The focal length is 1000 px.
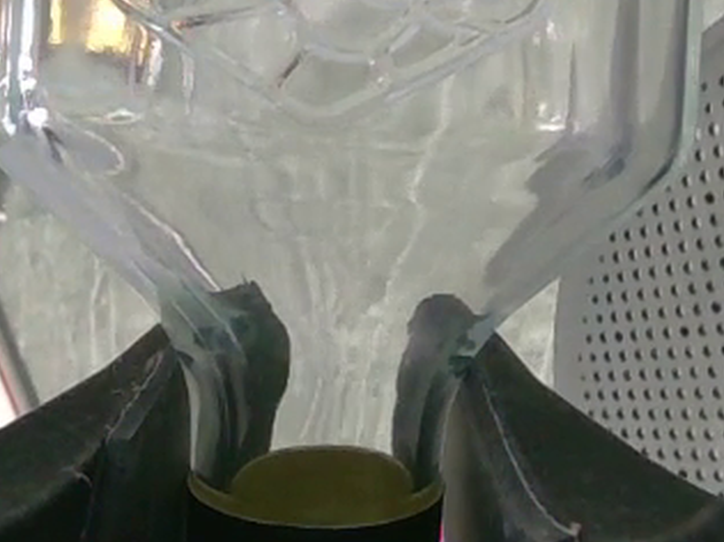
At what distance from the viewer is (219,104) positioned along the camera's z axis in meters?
0.083

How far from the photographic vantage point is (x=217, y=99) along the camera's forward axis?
83mm

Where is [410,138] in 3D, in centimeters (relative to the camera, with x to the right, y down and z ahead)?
(0.4, -1.1, 8.3)

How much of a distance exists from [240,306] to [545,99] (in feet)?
0.113

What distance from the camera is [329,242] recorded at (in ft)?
0.293

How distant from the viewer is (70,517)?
73 millimetres

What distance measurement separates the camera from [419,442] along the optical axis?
0.106m

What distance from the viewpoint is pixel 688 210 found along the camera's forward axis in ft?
0.700

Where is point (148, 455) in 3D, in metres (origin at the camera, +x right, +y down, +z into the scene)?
(-0.020, 0.017, 0.096)

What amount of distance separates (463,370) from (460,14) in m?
0.041

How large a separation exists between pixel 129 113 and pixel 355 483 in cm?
4.6

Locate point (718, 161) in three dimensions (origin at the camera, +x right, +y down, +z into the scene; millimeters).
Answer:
(74, -23, 205)

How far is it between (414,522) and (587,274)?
0.142 metres

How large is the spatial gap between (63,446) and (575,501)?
43 millimetres

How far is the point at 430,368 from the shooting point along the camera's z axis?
9.9cm

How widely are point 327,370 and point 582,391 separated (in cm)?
16.1

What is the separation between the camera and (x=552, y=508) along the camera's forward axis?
0.227ft

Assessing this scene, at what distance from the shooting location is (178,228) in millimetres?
87
